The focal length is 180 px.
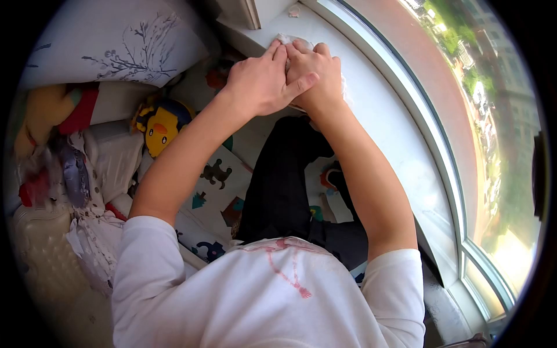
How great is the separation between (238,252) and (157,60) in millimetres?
376

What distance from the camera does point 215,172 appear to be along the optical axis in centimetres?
97.7

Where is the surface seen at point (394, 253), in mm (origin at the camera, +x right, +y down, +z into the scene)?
(157, 101, 181)

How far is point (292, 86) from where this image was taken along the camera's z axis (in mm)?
215

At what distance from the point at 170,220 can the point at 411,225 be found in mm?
366

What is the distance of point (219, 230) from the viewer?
3.674 feet

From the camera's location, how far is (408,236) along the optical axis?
7.85 inches

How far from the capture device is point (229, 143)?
927 mm

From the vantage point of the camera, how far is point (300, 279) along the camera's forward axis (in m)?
0.224

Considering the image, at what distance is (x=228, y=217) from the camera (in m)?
1.072

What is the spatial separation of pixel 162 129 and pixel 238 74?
69.1 cm

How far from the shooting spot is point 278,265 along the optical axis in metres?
0.240

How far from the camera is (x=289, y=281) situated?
21.7 cm

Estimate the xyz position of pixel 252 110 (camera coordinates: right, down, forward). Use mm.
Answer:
(-29, -87, 220)

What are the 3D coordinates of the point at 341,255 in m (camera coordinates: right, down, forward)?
(0.199, 0.237, 0.473)
